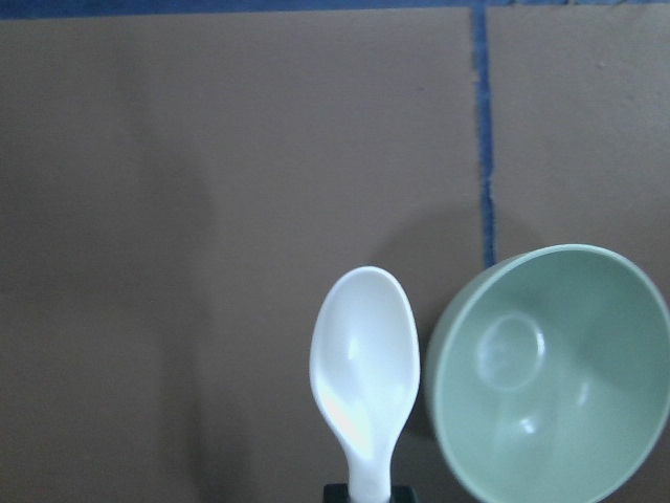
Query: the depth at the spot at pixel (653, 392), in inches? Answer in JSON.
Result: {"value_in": 10.2}
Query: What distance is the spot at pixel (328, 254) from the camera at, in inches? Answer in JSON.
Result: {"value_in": 10.5}
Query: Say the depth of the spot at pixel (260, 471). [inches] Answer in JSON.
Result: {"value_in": 10.4}
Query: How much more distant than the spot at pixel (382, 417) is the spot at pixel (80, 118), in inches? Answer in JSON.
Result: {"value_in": 3.7}
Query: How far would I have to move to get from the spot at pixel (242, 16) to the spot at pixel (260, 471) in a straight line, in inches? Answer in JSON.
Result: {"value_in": 9.5}
